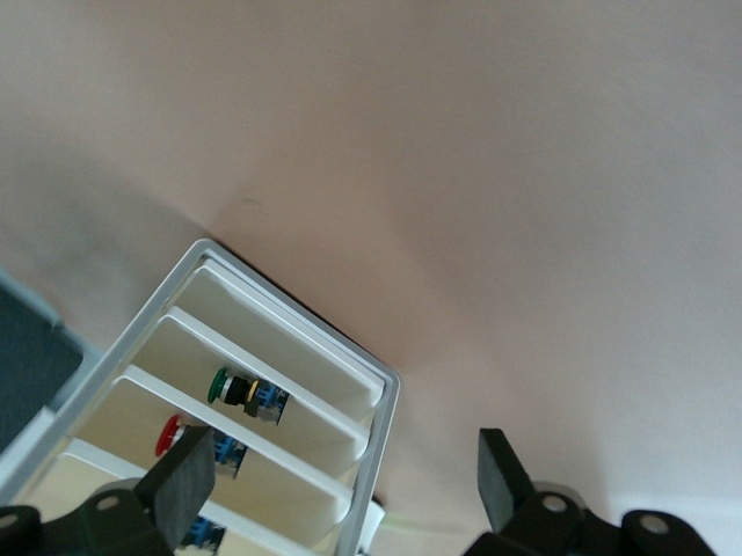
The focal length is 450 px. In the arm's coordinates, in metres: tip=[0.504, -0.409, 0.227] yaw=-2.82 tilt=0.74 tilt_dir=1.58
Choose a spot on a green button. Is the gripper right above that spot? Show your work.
Green button: pixel (220, 386)
Spot straight below the gripper: (443, 147)
Error right in the image ≈ -0.191 m
Error up in the image ≈ -0.232 m
Image right, in the arm's axes = (cos(yaw), sin(yaw)) = (cos(-2.82), sin(-2.82)) = (-0.949, -0.316)
Image up, in the arm's axes = (-sin(yaw), cos(yaw)) = (0.316, -0.949)
Move = error right · image right + error up · image up = -0.191 · (-0.949, -0.316) + (-0.232) · (0.316, -0.949) = (0.108, 0.281) m
Goal = tip + move = (0.504, -0.409) + (0.108, 0.281) = (0.612, -0.128) m
Length of the move = √(0.108² + 0.281²) = 0.301 m
Lined up (within 0.02 m)? 0.301 ≥ 0.02, so no
